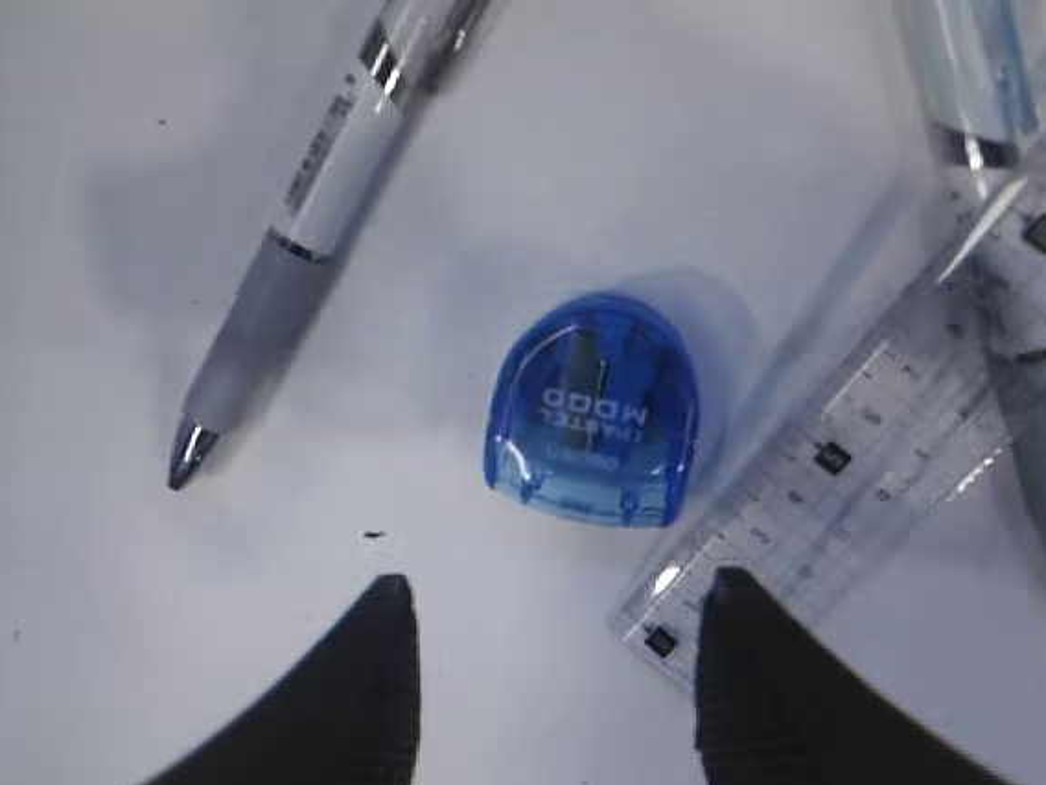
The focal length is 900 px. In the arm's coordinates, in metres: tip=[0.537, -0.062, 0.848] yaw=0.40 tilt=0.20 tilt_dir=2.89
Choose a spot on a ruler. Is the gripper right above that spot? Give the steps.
Ruler: pixel (901, 428)
Where the gripper would land: (580, 490)
Gap right in the picture ≈ 0.056 m
Gap up in the picture ≈ 0.009 m
Picture right, in the arm's axes = (cos(yaw), sin(yaw)) = (cos(0.40), sin(0.40)) = (0.921, 0.389)
Picture up, in the arm's axes = (-sin(yaw), cos(yaw)) = (-0.389, 0.921)
Move = gap right × picture right + gap up × picture up = 0.056 × (0.921, 0.389) + 0.009 × (-0.389, 0.921) = (0.048, 0.030) m
New position = tip + move = (0.537, -0.062) + (0.048, 0.030) = (0.585, -0.032) m
Length of the move = √(0.048² + 0.030²) = 0.057 m
Lined up (within 0.02 m)? 0.057 ≥ 0.02, so no
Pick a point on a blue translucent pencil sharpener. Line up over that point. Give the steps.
Blue translucent pencil sharpener: pixel (595, 406)
Where the gripper would land: (580, 490)
Gap right in the picture ≈ 0.002 m
Gap up in the picture ≈ 0.015 m
Picture right, in the arm's axes = (cos(yaw), sin(yaw)) = (cos(0.40), sin(0.40)) = (0.921, 0.389)
Picture up, in the arm's axes = (-sin(yaw), cos(yaw)) = (-0.389, 0.921)
Move = gap right × picture right + gap up × picture up = 0.002 × (0.921, 0.389) + 0.015 × (-0.389, 0.921) = (-0.004, 0.015) m
New position = tip + move = (0.537, -0.062) + (-0.004, 0.015) = (0.533, -0.047) m
Length of the move = √((-0.004)² + 0.015²) = 0.016 m
Already lined up (within 0.02 m)? 0.016 < 0.02, so yes
